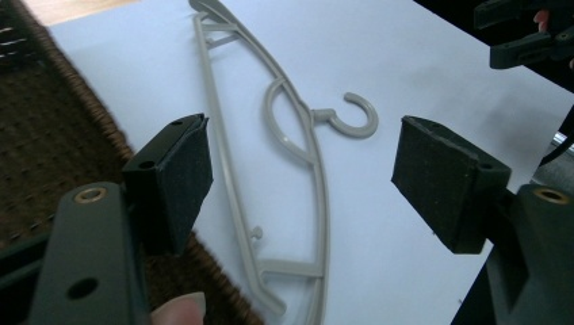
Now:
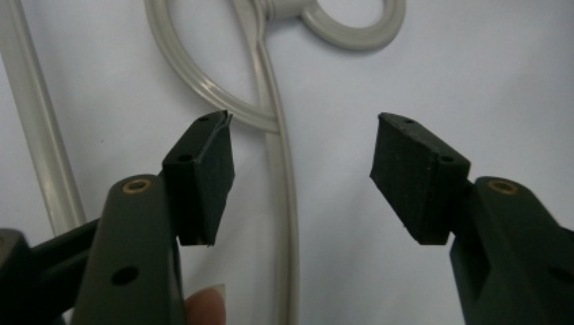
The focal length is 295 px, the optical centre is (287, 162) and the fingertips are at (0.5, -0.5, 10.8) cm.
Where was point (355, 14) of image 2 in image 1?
[354, 121]
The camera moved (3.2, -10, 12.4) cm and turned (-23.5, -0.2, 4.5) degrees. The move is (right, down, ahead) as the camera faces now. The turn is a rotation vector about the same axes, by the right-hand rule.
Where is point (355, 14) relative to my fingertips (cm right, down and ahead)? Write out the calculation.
Match in image 1: (354, 121)
Lens distortion: small
Corrected for the turn = (354, 121) rotated by (23.5, 0.2, -4.5) degrees = (357, -25)
Shift in y = -25 − 14 = -39 px
Pixels from centre = -25 − 162 = -187 px
Depth = (focal length × move down − pixels from centre × move ahead) / shift = (295 × (-10) − (-187) × 12.4) / (-39) = (-2950 − (-2318.8)) / (-39) = -631.2 / (-39) = 16.2 cm
Right of the camera = (x − centre x) × depth / focal length = (355 − 287) × 16.2 / 295 = 3.7 cm
Down from the camera = (y − centre y) × depth / focal length = (14 − 162) × 16.2 / 295 = -8.1 cm
Offset = (right, down, depth) − fingertips = (3.7, -8.1, 16.2) − (0.5, -0.5, 10.8) = (3.2, -7.6, 5.4) cm
Between the fingers? no
